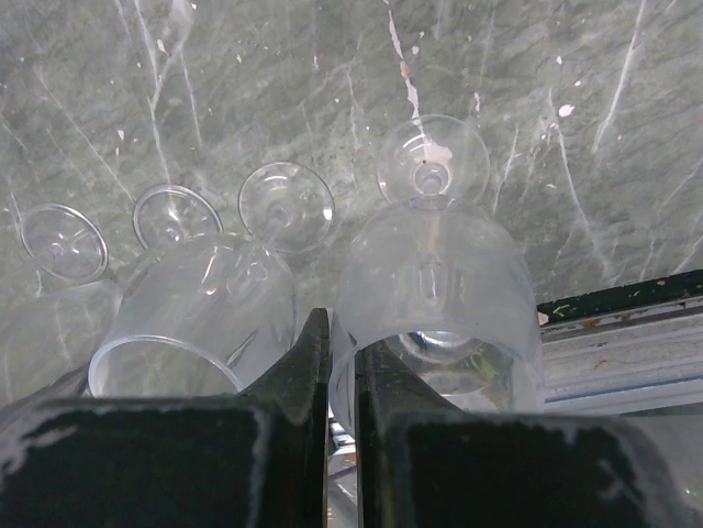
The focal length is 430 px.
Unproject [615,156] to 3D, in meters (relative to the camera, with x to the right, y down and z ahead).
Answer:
(0.164, -0.068, 0.263)

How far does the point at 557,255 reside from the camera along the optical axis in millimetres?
300

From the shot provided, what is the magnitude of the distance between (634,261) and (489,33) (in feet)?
0.600

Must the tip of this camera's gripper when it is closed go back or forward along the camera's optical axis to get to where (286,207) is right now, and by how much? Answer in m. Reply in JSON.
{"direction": "forward", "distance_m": 0.154}

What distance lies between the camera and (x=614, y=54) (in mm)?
237

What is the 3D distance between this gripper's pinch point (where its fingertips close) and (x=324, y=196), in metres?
0.163

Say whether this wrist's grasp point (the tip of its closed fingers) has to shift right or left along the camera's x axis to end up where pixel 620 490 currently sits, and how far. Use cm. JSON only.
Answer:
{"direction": "right", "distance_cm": 1.9}

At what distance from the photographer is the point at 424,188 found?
28.6 cm

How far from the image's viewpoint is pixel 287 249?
0.320 metres

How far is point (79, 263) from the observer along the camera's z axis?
13.66 inches

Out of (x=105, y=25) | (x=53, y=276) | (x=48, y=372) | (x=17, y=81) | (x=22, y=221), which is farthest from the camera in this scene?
(x=48, y=372)

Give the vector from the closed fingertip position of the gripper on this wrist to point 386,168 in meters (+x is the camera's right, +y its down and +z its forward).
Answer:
(0.022, -0.083, 0.133)

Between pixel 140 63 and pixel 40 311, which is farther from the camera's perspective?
pixel 40 311

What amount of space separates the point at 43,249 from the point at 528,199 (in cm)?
37.2

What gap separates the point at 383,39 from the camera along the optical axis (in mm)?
246

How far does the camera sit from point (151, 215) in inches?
12.53

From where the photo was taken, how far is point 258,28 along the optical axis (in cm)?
25.0

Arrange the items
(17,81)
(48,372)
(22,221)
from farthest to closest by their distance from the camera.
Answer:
(48,372), (22,221), (17,81)

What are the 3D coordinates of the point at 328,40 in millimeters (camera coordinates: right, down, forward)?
(-12, -132, 249)

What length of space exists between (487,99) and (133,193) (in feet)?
0.820

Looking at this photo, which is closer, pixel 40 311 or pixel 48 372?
pixel 40 311

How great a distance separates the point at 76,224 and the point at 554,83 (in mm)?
348

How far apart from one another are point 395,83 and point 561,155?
11.3cm

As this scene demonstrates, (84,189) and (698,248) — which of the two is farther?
(84,189)

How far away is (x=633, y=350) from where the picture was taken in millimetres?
331

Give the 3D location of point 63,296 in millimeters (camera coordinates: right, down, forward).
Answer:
(-247, 25, 366)

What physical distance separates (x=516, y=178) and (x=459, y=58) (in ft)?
0.271
